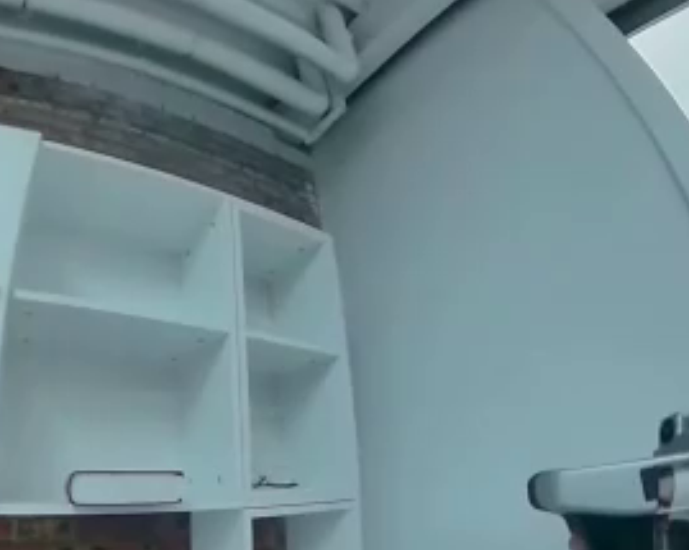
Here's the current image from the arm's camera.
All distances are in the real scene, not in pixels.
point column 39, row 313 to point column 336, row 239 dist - 42.9 in
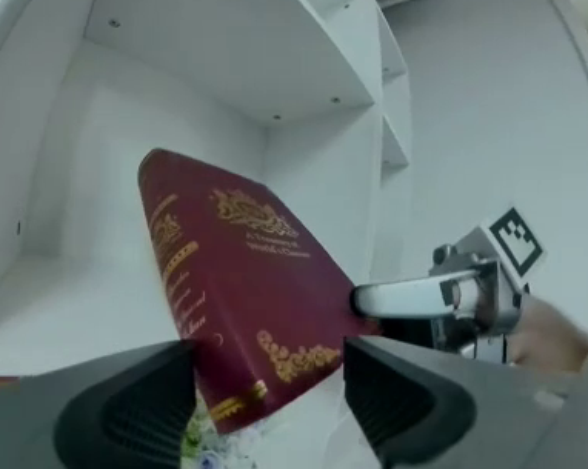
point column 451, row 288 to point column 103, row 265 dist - 15.0 in
